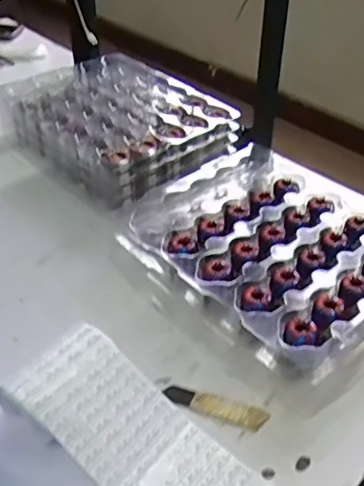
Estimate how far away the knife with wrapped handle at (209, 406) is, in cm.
45.7
